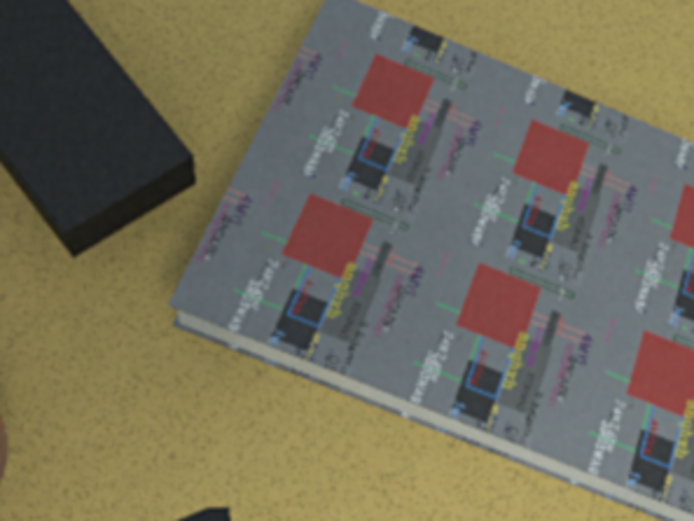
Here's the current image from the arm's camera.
[request] Could you work out the distance between the box at column 38, row 85 and the book at column 505, row 267?
[reply] My estimate is 16.1 cm.
[request] How far is the box at column 38, row 85 from where the picture was taken?
[reply] Estimated at 33.0 cm.
[request] Calculate the distance from the spot at pixel column 403, row 146 to the spot at pixel column 410, row 10.
[reply] Best guess: 7.4 cm.
[request] Checking: how far is the book at column 505, row 267 from my camera right now?
[reply] It's about 32.5 cm away.
[request] I need to know: is the spot at pixel column 410, row 10 over 20 cm from the camera? True or false?
[reply] True.
